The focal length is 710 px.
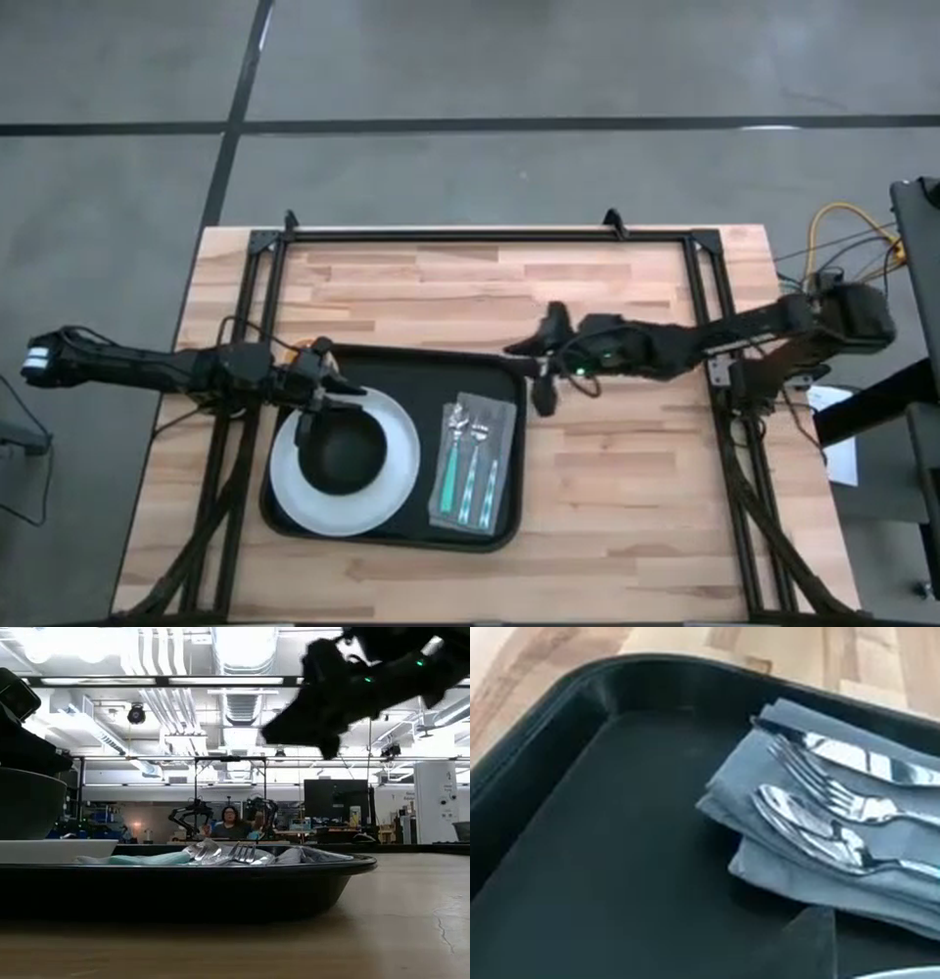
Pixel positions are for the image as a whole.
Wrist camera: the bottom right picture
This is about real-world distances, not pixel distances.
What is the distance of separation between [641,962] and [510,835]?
7.5 cm

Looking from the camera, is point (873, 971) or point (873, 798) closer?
point (873, 971)

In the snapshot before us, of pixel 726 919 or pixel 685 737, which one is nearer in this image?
pixel 726 919

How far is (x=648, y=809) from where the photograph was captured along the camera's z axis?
1.048 feet

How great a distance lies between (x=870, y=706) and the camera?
383mm

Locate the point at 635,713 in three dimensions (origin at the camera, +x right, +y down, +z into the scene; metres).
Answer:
(-0.033, -0.046, 0.379)

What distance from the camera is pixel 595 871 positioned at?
0.287 m

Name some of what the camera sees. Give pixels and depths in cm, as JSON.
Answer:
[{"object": "folded gray napkin", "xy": [737, 794], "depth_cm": 30.3}]

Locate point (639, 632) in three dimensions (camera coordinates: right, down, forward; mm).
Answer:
(-37, -104, 453)

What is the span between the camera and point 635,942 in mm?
261

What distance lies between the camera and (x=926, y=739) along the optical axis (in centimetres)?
37.8

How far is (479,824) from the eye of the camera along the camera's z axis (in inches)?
10.72

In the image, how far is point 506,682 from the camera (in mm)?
382

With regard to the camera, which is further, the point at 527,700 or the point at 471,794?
the point at 527,700

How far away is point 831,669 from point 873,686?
0.030 metres

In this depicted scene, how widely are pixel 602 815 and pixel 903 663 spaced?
0.902 ft

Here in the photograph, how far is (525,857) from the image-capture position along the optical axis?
28.8 cm

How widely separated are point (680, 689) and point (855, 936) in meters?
0.177
